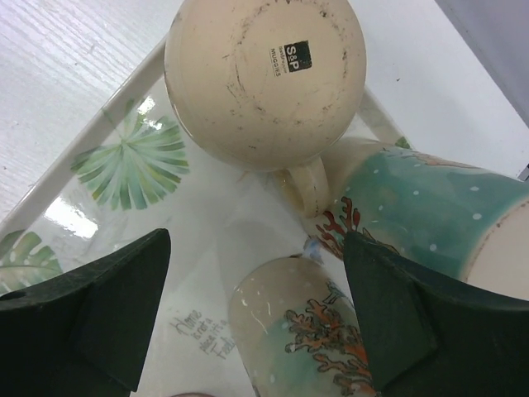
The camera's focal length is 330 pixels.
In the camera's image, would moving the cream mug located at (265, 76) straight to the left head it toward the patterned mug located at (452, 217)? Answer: no
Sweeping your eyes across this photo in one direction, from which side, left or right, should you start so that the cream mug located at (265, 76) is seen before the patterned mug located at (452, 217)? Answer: left
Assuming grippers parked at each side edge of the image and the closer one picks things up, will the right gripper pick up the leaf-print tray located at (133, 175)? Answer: no
